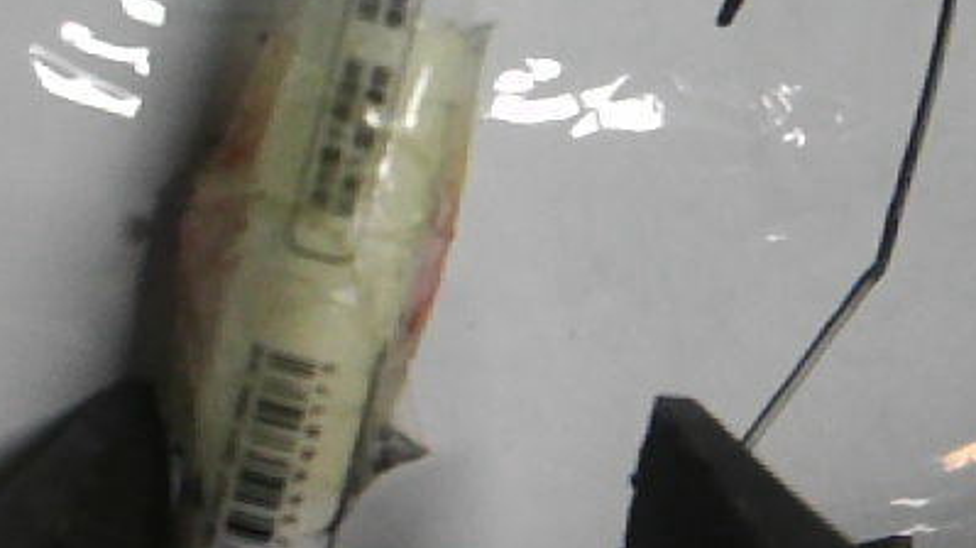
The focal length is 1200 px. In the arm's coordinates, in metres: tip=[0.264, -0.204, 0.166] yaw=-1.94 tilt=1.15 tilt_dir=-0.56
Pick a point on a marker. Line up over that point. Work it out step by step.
Marker: pixel (380, 86)
Going straight down, the gripper lands at: (398, 478)
Gap right in the image ~ -0.016 m
Gap up in the image ~ 0.019 m
Image right, in the arm's axes = (cos(yaw), sin(yaw)) = (cos(-1.94), sin(-1.94)) = (-0.361, -0.933)
Image up, in the arm's axes = (-sin(yaw), cos(yaw)) = (0.933, -0.361)
Move = gap right * image right + gap up * image up = -0.016 * (-0.361, -0.933) + 0.019 * (0.933, -0.361) = (0.024, 0.008) m
Goal = tip + move = (0.264, -0.204) + (0.024, 0.008) = (0.288, -0.196) m
Length of the move = sqrt(0.024**2 + 0.008**2) = 0.025 m
Lined up before moving (within 0.02 m)? 0.025 >= 0.02, so no
